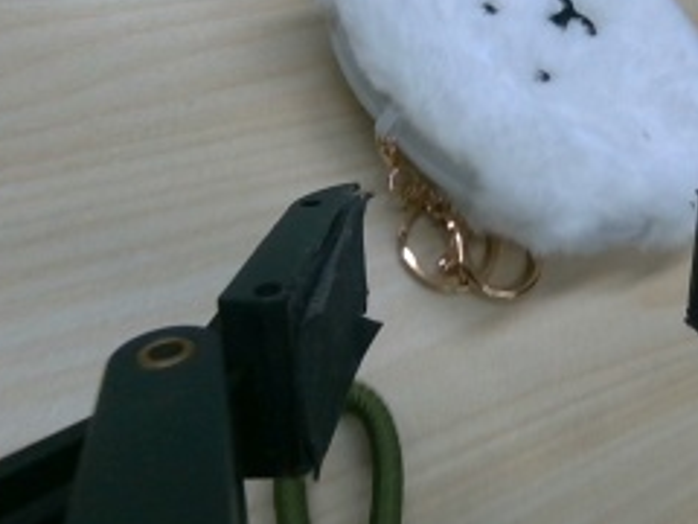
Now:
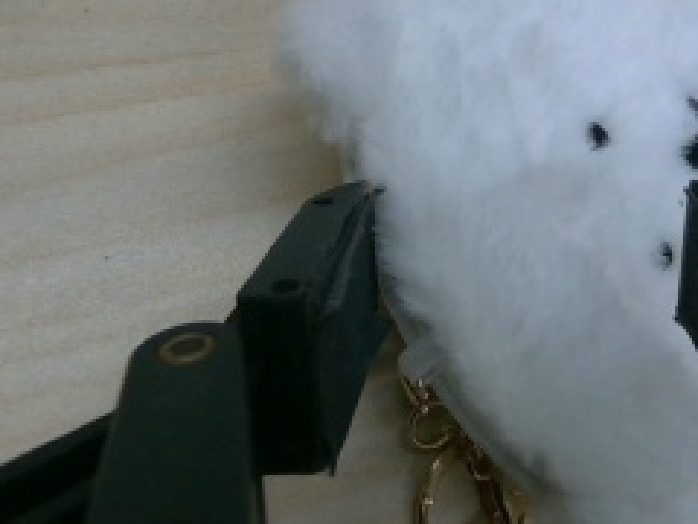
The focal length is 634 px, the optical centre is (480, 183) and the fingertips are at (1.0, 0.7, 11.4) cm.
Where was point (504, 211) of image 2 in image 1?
[426, 29]
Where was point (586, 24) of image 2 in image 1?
out of view
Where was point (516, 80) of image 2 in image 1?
out of view
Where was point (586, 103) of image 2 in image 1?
out of view
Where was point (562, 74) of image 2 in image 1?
out of view
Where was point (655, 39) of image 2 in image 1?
out of view
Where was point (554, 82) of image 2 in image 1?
out of view
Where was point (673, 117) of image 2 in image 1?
out of view
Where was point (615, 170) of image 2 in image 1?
[501, 25]
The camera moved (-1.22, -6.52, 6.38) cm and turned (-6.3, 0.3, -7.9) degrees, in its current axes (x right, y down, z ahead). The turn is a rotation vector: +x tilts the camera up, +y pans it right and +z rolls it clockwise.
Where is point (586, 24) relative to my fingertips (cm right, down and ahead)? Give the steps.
Match in image 1: out of view, so can't triangulate
Estimated depth: about 13.0 cm
Right of the camera = (x - centre x) * depth / focal length = (586 - 480) * 13.0 / 634 = 2.2 cm
Down from the camera = (y - centre y) * depth / focal length = (24 - 183) * 13.0 / 634 = -3.3 cm
From the fingertips = (right, down, depth) - fingertips = (2.2, -3.3, 13.0) - (1.0, 0.7, 11.4) = (1.2, -4.0, 1.6) cm
Would closing now pinch that exact spot? no
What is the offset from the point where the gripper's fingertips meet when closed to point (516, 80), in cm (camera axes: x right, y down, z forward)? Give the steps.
Match in image 1: out of view, so can't triangulate
Estimated depth: about 12.0 cm
Right of the camera = (x - centre x) * depth / focal length = (516 - 480) * 12.0 / 634 = 0.7 cm
Down from the camera = (y - centre y) * depth / focal length = (80 - 183) * 12.0 / 634 = -1.9 cm
From the fingertips = (right, down, depth) - fingertips = (0.7, -1.9, 12.0) - (1.0, 0.7, 11.4) = (-0.3, -2.6, 0.6) cm
Would closing now pinch that exact spot? no
